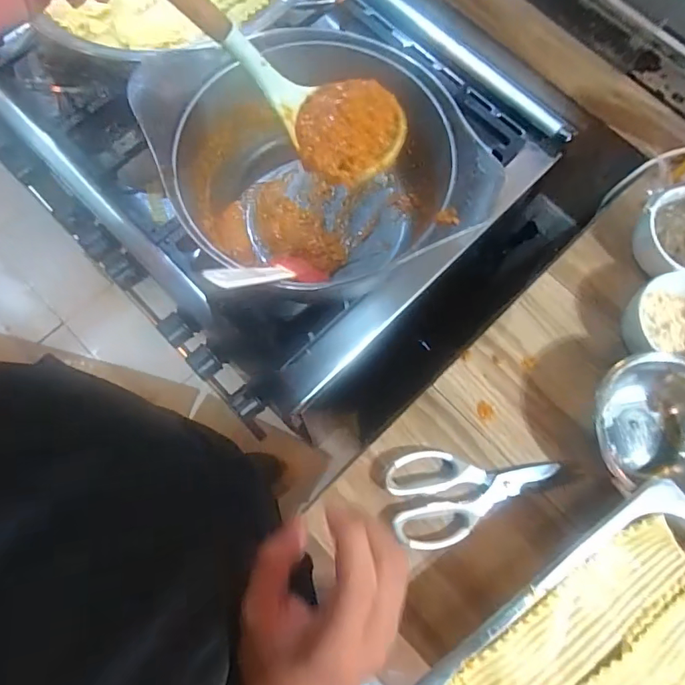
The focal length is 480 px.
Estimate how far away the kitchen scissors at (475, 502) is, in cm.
49.2
